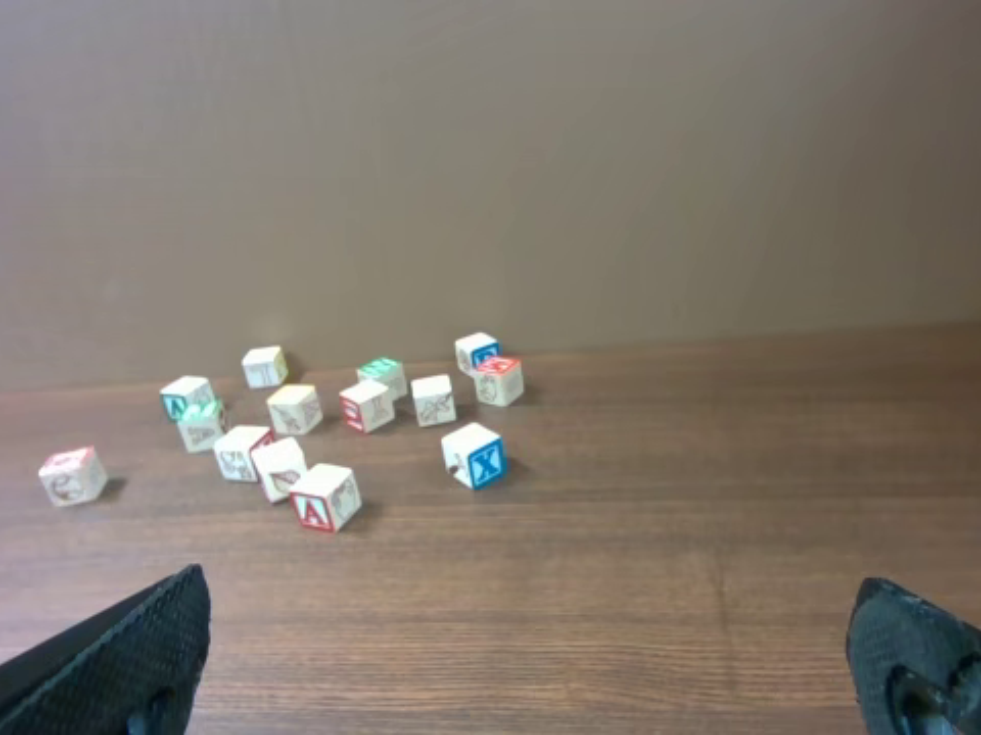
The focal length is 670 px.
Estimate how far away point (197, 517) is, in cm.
45.6
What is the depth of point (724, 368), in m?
0.573
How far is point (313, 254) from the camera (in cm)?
62.2
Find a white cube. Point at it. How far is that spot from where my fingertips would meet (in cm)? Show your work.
Where the fingertips would meet: pixel (527, 609), depth ~ 9.5 cm
White cube: pixel (74, 476), depth ~ 48.4 cm
Ahead = object depth - fingertip depth = 48.4 - 9.5 = 38.9 cm
Right of the fingertips ~ -33.4 cm
Down from the fingertips ~ 4.6 cm
Straight-line distance = sqrt(ahead**2 + right**2 + down**2) = sqrt(38.9**2 + (-33.4)**2 + 4.6**2) = 51.5 cm
